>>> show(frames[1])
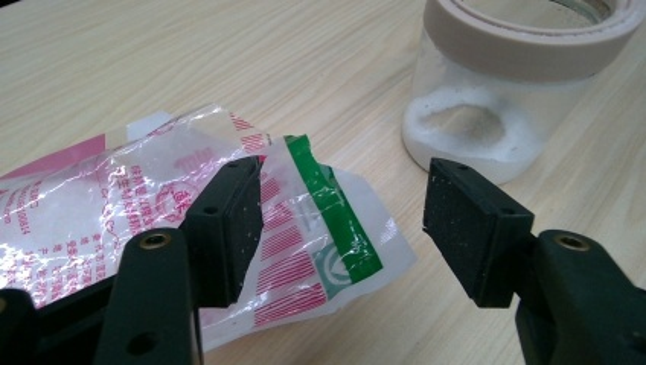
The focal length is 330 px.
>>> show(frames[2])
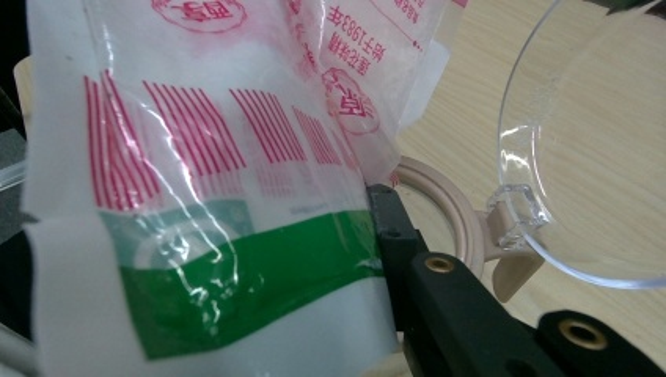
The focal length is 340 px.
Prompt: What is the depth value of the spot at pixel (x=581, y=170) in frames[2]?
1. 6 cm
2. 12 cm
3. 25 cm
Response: 3. 25 cm

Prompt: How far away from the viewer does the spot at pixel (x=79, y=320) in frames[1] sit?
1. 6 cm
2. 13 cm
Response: 1. 6 cm

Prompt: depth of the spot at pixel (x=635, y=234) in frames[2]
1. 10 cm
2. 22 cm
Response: 2. 22 cm

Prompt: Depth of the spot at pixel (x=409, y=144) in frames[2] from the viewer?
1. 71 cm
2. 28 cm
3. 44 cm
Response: 2. 28 cm

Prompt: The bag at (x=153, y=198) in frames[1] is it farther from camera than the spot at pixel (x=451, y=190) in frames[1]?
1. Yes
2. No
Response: 1. Yes

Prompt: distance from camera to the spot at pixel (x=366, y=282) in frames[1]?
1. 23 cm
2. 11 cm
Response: 2. 11 cm

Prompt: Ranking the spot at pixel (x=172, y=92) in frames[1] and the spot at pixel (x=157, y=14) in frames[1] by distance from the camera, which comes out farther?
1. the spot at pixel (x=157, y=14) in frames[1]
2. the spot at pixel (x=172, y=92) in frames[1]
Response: 1. the spot at pixel (x=157, y=14) in frames[1]

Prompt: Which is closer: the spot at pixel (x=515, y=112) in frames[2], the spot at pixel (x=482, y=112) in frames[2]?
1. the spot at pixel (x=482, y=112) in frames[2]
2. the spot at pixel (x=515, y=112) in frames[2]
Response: 2. the spot at pixel (x=515, y=112) in frames[2]

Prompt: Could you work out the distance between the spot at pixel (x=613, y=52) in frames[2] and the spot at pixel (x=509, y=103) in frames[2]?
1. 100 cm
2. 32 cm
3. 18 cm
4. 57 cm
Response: 2. 32 cm

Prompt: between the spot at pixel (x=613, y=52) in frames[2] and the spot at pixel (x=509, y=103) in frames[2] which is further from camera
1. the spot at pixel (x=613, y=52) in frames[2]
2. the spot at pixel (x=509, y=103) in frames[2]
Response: 1. the spot at pixel (x=613, y=52) in frames[2]

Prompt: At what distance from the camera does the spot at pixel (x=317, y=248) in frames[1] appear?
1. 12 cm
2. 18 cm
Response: 1. 12 cm

